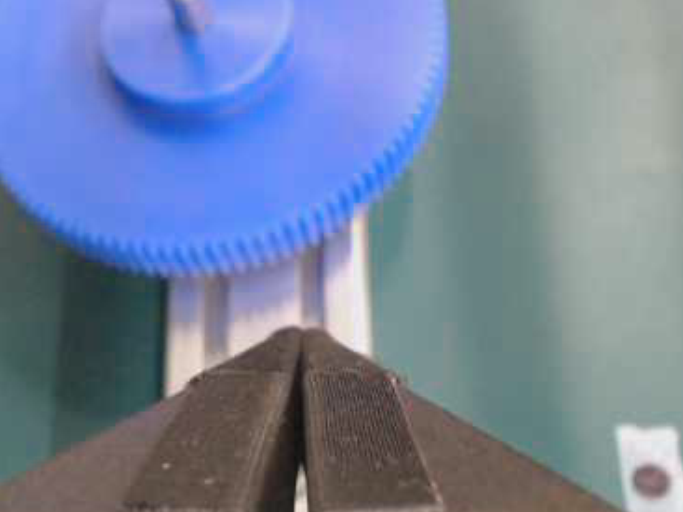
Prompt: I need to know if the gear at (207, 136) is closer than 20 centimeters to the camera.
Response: Nope.

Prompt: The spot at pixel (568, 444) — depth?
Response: About 0.368 meters.

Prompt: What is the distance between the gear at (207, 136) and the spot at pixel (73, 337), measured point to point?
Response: About 0.092 meters.

